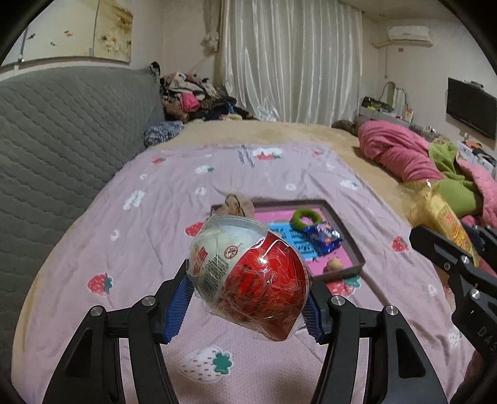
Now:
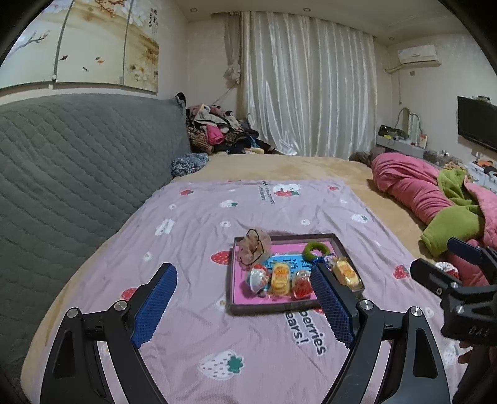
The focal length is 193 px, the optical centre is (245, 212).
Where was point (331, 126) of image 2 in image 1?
[313, 94]
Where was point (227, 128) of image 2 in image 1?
[203, 95]
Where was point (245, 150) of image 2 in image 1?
[223, 117]
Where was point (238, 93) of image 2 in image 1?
[215, 61]
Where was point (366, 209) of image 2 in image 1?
[355, 175]
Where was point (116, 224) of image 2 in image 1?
[83, 203]
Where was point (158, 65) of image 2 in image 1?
[131, 35]
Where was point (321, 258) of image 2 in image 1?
[314, 227]
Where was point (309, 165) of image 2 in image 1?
[290, 130]
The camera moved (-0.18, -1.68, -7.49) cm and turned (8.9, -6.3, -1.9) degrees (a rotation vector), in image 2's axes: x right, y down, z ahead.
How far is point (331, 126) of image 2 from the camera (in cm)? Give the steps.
Match in image 1: (313, 94)
Lens distortion: too large to triangulate
Estimated depth ≈ 240.4 cm
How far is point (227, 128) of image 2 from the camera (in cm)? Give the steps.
Match in image 1: (203, 95)
Lens distortion: too large to triangulate
Estimated depth ≈ 184.2 cm
